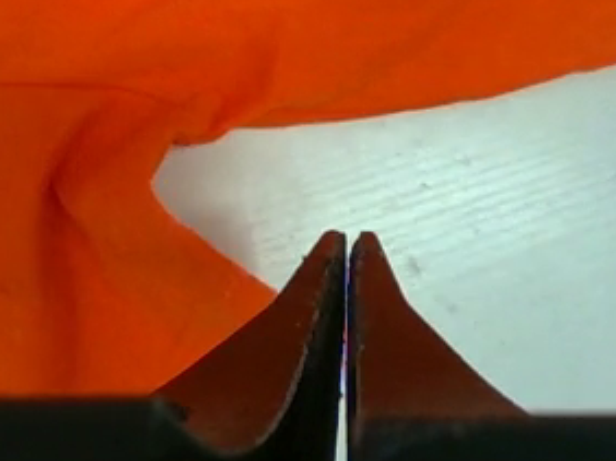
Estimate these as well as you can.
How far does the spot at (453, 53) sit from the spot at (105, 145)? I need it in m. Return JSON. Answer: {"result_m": 0.106}
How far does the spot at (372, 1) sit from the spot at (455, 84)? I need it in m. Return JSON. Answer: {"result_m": 0.037}
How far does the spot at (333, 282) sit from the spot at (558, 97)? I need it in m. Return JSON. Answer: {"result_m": 0.174}
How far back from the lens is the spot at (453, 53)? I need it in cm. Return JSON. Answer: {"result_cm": 25.6}
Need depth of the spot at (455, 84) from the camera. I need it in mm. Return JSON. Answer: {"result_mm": 260}
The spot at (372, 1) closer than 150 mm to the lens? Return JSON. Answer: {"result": false}
